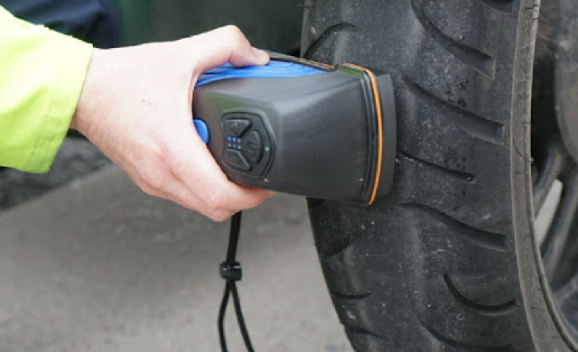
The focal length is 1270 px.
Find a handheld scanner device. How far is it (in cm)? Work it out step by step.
Pixel: (301, 128)
Edges: (192, 105), (395, 146)
Size in the image = √((395 − 192)² + (146 − 105)²) = 207 px
Actual size ≈ 13.5 cm
Distance = focal length × actual size ÷ size in the image = 1270 × 13.5 ÷ 207 = 82.8 cm
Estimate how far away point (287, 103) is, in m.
0.815
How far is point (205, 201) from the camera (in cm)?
86.1
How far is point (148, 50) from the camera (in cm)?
86.0
